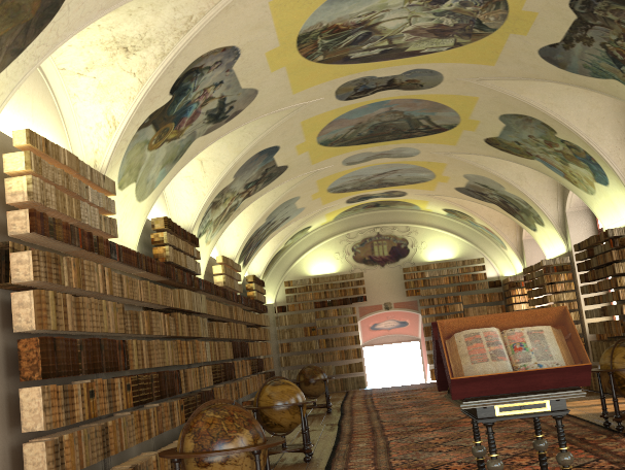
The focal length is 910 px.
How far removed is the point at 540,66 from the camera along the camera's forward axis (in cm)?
1864

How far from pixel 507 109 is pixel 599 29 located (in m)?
6.24

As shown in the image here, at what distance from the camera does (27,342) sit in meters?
10.3

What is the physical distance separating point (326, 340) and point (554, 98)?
19881 mm

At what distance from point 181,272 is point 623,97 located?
9.63 metres

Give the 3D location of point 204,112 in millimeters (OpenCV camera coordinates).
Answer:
(-2048, -2312, 17130)

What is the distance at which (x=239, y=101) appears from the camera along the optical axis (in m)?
17.9

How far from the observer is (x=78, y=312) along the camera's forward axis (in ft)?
38.6

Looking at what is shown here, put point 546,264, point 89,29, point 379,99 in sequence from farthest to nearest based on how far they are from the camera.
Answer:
point 546,264 > point 379,99 > point 89,29

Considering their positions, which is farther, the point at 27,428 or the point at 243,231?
the point at 243,231

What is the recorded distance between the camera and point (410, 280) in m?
39.6

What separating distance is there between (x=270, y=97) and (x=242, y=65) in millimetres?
2673

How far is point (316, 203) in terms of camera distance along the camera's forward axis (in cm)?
3398

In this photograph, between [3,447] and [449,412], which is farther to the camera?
[449,412]

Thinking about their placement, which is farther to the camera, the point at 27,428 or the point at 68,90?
the point at 68,90

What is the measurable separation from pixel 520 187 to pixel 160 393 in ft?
55.2

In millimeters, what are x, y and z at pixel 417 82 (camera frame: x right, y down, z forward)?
(2363, -3436, 20741)

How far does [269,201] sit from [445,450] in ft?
51.1

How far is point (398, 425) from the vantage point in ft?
65.8

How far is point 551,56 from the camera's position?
17909 millimetres

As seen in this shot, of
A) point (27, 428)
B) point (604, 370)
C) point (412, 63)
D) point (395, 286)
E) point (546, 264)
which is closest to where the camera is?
point (27, 428)

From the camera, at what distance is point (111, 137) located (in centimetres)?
1449

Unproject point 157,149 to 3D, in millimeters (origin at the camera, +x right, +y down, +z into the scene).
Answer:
(-2850, -1557, 16543)
